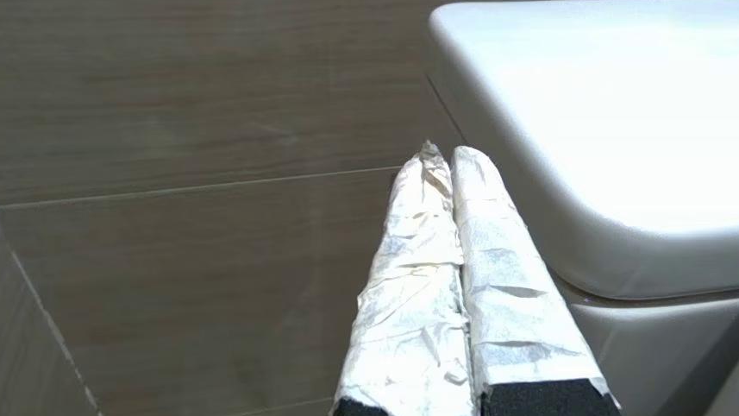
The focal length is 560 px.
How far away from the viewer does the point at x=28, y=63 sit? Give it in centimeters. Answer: 33.0
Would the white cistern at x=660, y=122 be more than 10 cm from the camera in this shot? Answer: Yes.
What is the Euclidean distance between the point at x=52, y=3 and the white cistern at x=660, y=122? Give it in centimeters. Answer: 31.5
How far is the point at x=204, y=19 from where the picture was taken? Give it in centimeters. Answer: 34.0
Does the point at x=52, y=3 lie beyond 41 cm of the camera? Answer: No.
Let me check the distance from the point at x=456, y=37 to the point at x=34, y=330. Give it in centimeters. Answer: 40.1
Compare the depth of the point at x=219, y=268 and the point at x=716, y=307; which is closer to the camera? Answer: point at x=716, y=307
